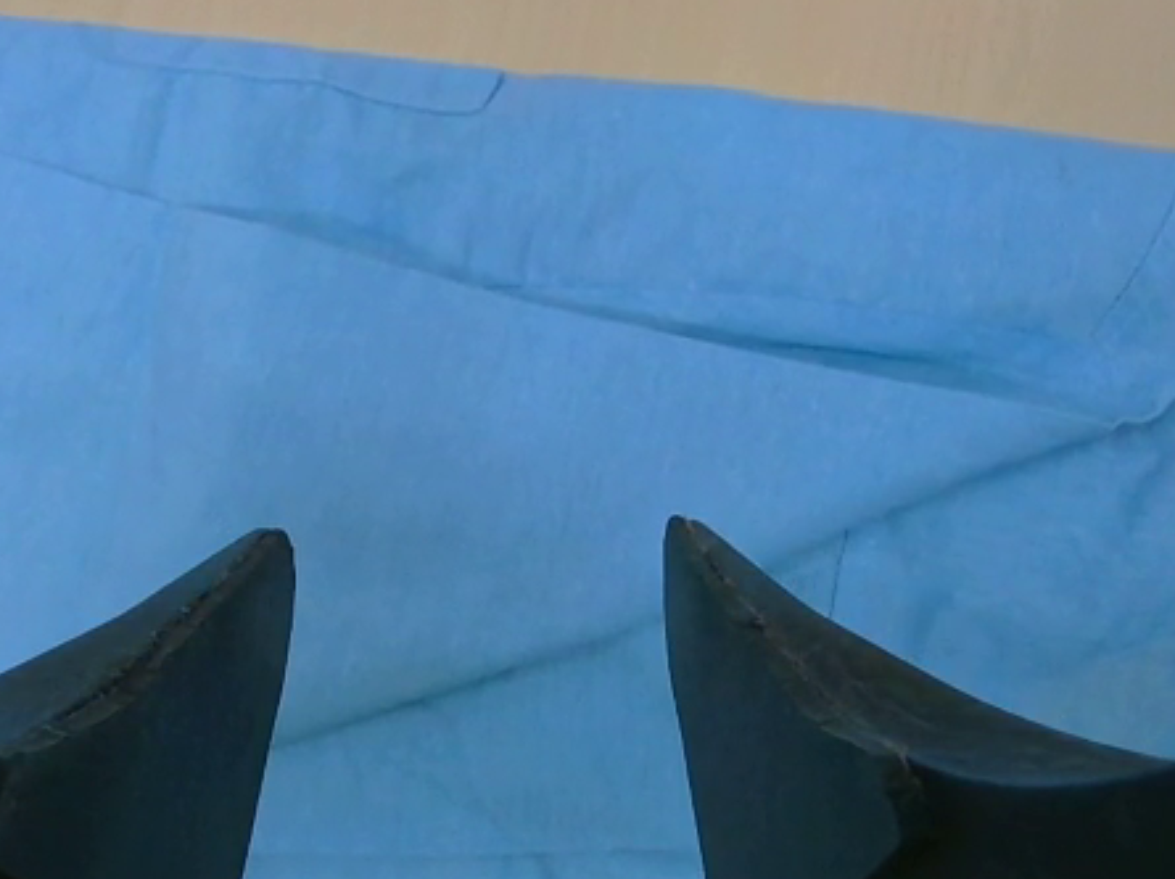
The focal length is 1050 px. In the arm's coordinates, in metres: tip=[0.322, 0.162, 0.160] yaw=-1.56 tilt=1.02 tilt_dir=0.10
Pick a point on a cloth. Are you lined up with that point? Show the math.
Cloth: pixel (46, 307)
Spot straight below the gripper: (559, 553)
Error right in the picture ≈ -0.141 m
Error up in the picture ≈ 0.070 m
Picture right, in the arm's axes = (cos(yaw), sin(yaw)) = (cos(-1.56), sin(-1.56)) = (0.011, -1.000)
Picture up, in the arm's axes = (-sin(yaw), cos(yaw)) = (1.000, 0.011)
Move = error right * picture right + error up * picture up = -0.141 * (0.011, -1.000) + 0.070 * (1.000, 0.011) = (0.068, 0.142) m
New position = tip + move = (0.322, 0.162) + (0.068, 0.142) = (0.390, 0.304) m
Length of the move = sqrt(0.068^2 + 0.142^2) = 0.157 m
Lined up (within 0.02 m)? 0.157 >= 0.02, so no
